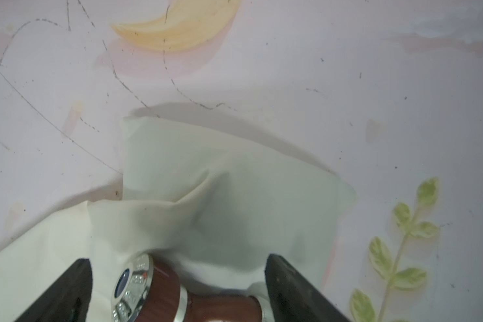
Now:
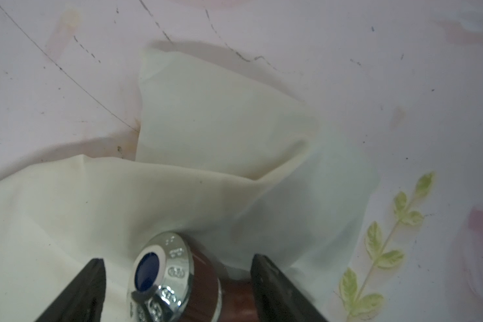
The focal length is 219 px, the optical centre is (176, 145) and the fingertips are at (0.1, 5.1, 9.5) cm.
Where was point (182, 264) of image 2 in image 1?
[143, 274]
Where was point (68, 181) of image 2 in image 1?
[78, 221]
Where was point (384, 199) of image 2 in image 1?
[381, 212]
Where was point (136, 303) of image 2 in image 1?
[112, 307]
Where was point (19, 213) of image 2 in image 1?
[47, 249]
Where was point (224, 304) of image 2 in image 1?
[187, 313]
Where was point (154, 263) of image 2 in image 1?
[127, 275]
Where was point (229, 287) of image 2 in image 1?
[194, 300]
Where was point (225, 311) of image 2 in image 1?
[188, 319]
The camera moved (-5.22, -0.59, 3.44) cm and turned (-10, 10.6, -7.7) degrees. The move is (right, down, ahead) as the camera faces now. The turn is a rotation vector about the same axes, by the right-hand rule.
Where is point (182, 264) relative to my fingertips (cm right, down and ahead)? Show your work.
Same point in image 1: (143, 274)
Lens distortion: small
Without the rotation = (143, 274) rotated by (10, -10.6, 7.7) degrees = (90, 224)
Disparity in x = 90 - 182 = -92 px
Pixels from centre = 90 - 176 = -86 px
Depth = (focal length · move right - pixels from centre · move ahead) / disparity = (219 · (-5.22) - (-86) · 3.44) / (-92) = (-1143.18 - (-295.84)) / (-92) = -847.34 / (-92) = 9.2 cm
Right of the camera ≈ 0.2 cm
Down from the camera ≈ 4.7 cm
From the fingertips = (right, down, depth) - fingertips = (0.2, 4.7, 9.2) - (0.1, 5.1, 9.5) = (0.1, -0.4, -0.3) cm
Would the fingertips close on that exact spot? yes
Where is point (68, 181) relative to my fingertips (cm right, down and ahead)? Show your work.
Same point in image 1: (78, 221)
Lens distortion: small
Without the rotation = (78, 221) rotated by (10, -10.6, 7.7) degrees = (22, 169)
Disparity in x = 22 - 68 = -46 px
Pixels from centre = 22 - 176 = -154 px
Depth = (focal length · move right - pixels from centre · move ahead) / disparity = (219 · (-5.22) - (-154) · 3.44) / (-46) = (-1143.18 - (-529.76)) / (-46) = -613.42 / (-46) = 13.3 cm
Right of the camera = (x - centre x) · depth / focal length = (68 - 176) · 13.3 / 219 = -6.6 cm
Down from the camera = (y - centre y) · depth / focal length = (181 - 145) · 13.3 / 219 = 2.2 cm
From the fingertips = (right, down, depth) - fingertips = (-6.6, 2.2, 13.3) - (0.1, 5.1, 9.5) = (-6.7, -2.9, 3.8) cm
Would the fingertips close on that exact spot? no
